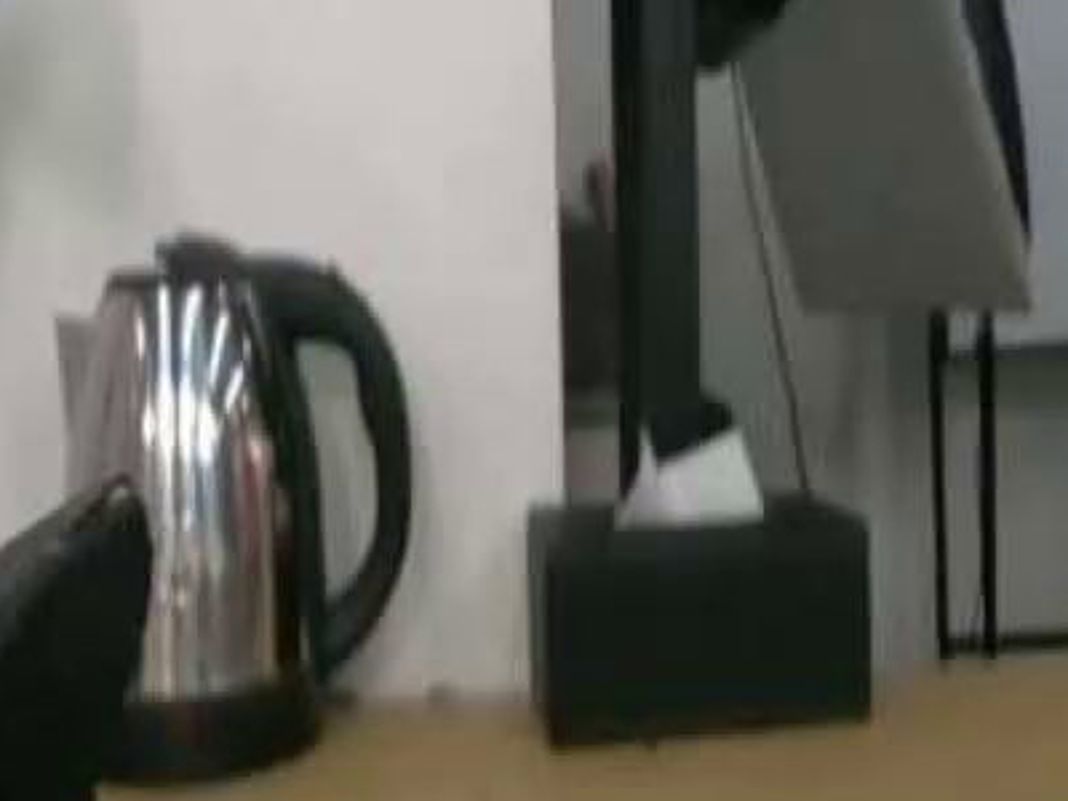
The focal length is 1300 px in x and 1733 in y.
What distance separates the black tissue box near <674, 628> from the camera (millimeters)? 736
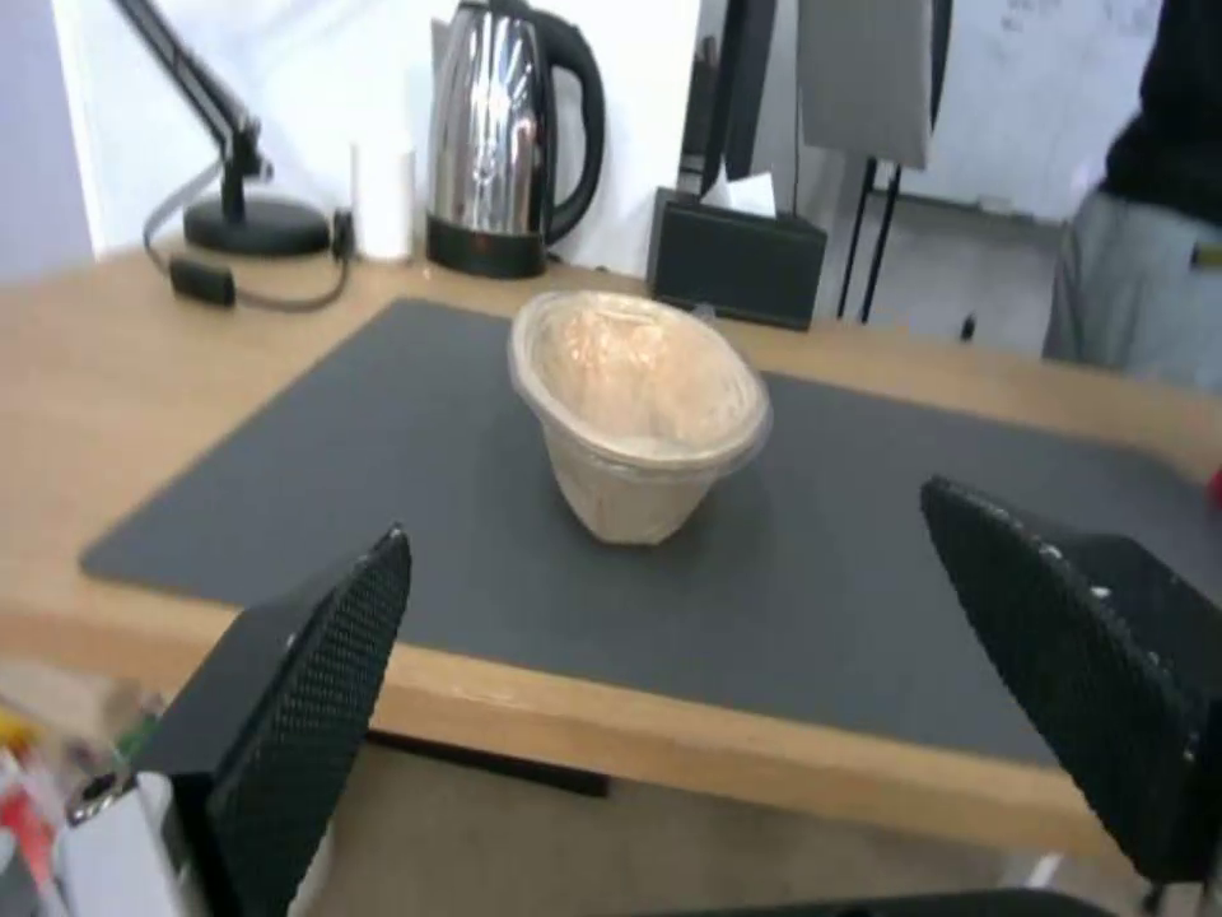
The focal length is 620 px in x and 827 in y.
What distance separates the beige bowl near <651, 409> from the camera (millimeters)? 403
